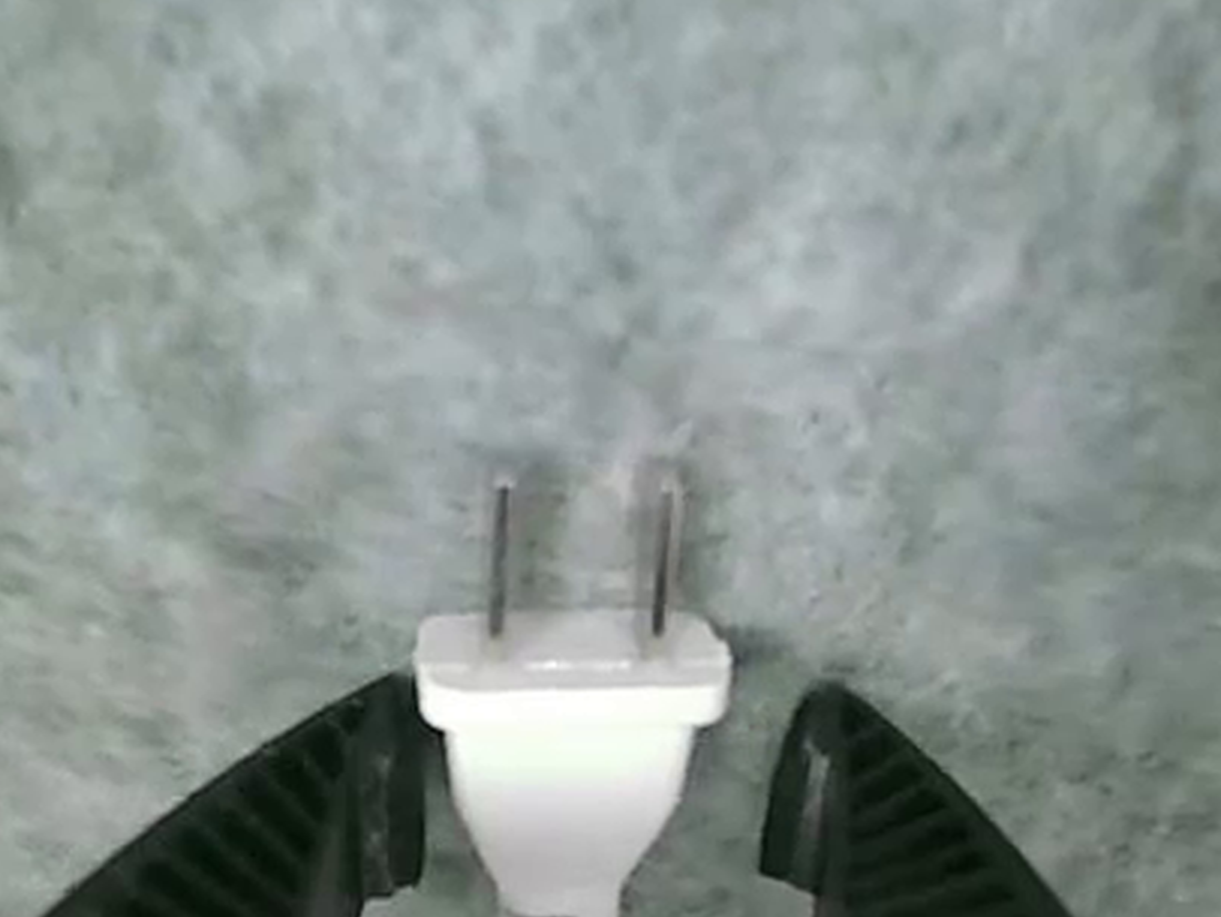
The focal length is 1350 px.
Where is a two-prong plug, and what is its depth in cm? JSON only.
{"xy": [566, 765], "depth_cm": 11.2}
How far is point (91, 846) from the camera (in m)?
0.13
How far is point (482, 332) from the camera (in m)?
0.11
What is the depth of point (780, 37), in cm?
9.9
